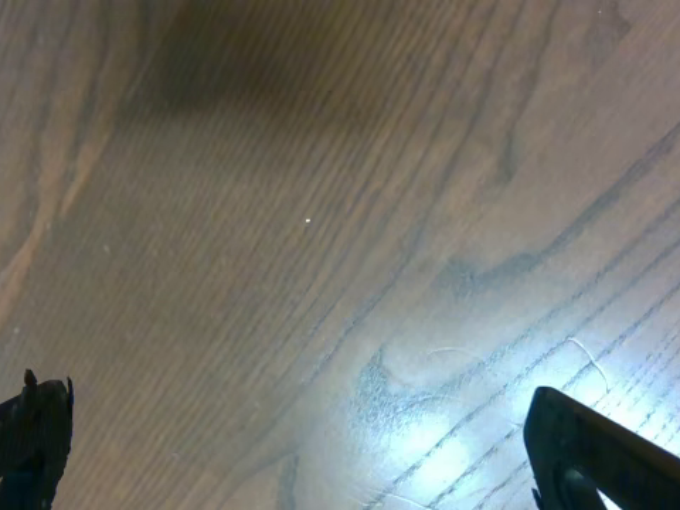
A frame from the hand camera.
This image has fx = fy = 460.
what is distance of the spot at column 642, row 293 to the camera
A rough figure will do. 0.22 m
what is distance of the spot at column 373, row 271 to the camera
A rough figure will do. 0.23 m
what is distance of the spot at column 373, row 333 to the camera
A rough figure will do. 0.23 m
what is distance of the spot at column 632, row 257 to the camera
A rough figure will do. 0.22 m
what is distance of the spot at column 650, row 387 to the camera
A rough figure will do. 0.23 m
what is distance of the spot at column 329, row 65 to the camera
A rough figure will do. 0.22 m
